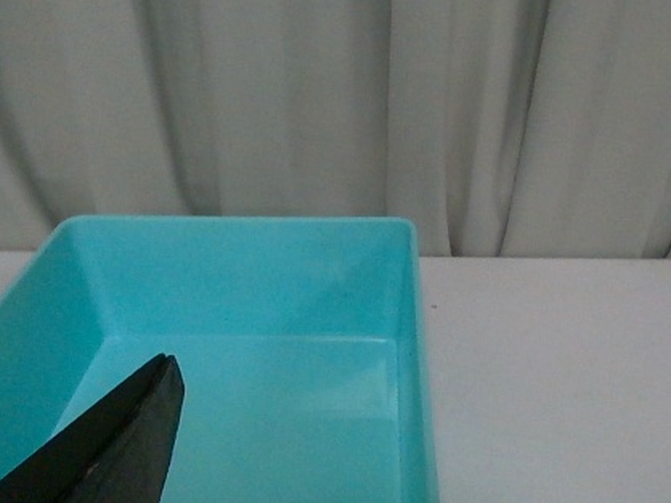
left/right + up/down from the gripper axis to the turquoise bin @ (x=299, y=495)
5.0 cm left / 24.7 cm down
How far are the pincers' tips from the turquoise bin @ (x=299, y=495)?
29.9 cm
